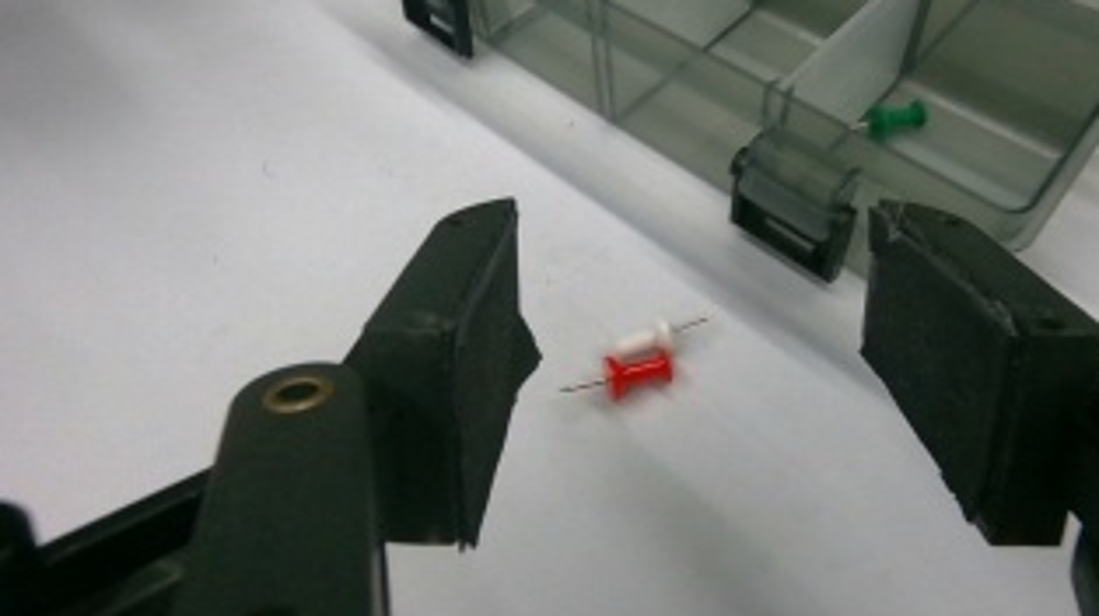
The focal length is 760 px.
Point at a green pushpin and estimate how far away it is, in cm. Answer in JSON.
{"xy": [890, 120], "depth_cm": 18.8}
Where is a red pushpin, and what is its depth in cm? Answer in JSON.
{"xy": [638, 358], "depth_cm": 15.6}
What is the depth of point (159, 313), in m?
0.170
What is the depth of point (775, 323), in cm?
16.2
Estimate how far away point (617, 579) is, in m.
0.132
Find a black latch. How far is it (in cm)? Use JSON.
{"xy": [792, 183], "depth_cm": 14.7}
